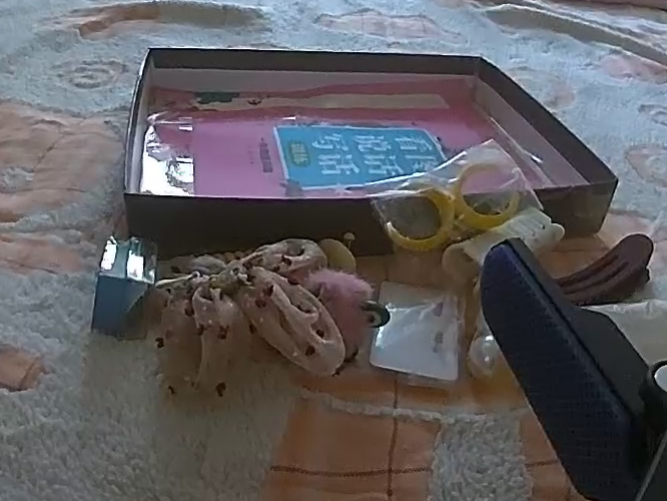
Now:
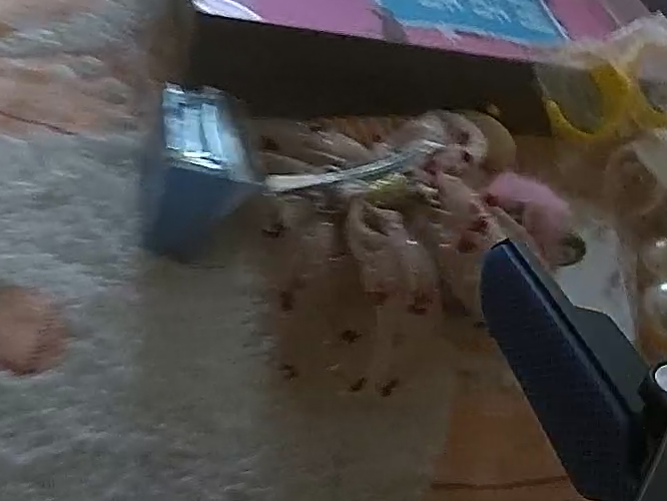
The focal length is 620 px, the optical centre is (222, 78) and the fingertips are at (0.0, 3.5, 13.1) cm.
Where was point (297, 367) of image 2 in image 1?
[175, 387]
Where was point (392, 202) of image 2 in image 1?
[224, 286]
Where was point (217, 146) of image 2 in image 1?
[132, 266]
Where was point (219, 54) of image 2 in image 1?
[144, 220]
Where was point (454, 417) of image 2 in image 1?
[290, 425]
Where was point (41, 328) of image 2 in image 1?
[27, 368]
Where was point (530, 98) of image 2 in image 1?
[373, 223]
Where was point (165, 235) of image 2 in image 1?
[102, 318]
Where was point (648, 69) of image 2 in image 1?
[473, 185]
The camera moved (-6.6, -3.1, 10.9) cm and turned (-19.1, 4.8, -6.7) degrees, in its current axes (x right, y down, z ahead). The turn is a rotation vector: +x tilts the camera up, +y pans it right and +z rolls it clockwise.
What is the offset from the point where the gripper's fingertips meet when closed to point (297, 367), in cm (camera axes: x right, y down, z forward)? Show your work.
In image 1: (175, 387)
Lens distortion: too large to triangulate
Depth by eye: about 13.7 cm
Right of the camera: about 1.8 cm
Down from the camera: about 7.0 cm
Offset = (right, down, depth) - fingertips = (1.8, 7.0, 13.7) - (0.0, 3.5, 13.1) = (1.8, 3.5, 0.6) cm
Between the fingers? no
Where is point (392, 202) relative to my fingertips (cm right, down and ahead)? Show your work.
In image 1: (224, 286)
Lens distortion: small
With the camera's turn undone = (224, 286) rotated by (19.1, -4.8, 6.7) degrees = (161, 69)
Parallax in x = 161 - 392 = -231 px
Pixels from centre = 161 - 222 = -61 px
Depth = (focal length * move right - pixels from centre * move ahead) / parallax = (620 * (-6.6) - (-61) * 10.9) / (-231) = (-4092 - (-664.9)) / (-231) = -3427.1 / (-231) = 14.8 cm
Right of the camera: about 4.2 cm
Down from the camera: about 3.1 cm
Offset = (right, down, depth) - fingertips = (4.2, 3.1, 14.8) - (0.0, 3.5, 13.1) = (4.2, -0.4, 1.7) cm
Between the fingers? no
